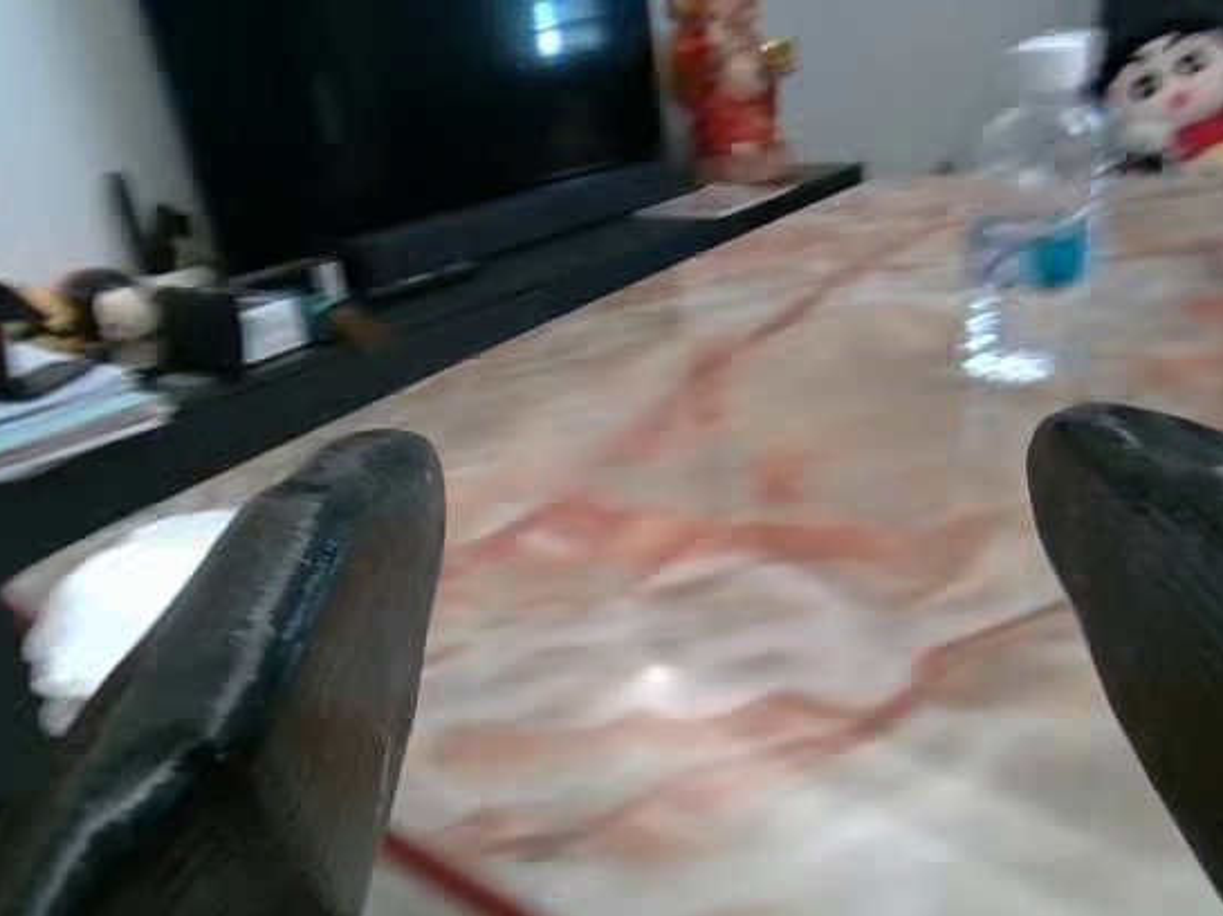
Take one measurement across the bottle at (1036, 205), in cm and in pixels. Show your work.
Actual size ≈ 4.5 cm
Edges: (981, 199), (1097, 213)
Size in pixels = sqrt((1097 - 981)^2 + (213 - 199)^2) = 117 px
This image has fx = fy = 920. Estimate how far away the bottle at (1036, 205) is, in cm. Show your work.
Depth = focal length * actual size / size in pixels = 920 * 4.5 / 117 = 35.4 cm
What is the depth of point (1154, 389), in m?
0.38
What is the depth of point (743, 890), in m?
0.19
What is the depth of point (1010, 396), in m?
0.39
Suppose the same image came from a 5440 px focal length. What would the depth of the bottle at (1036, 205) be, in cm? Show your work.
Depth = focal length * actual size / size in pixels = 5440 * 4.5 / 117 = 209.2 cm
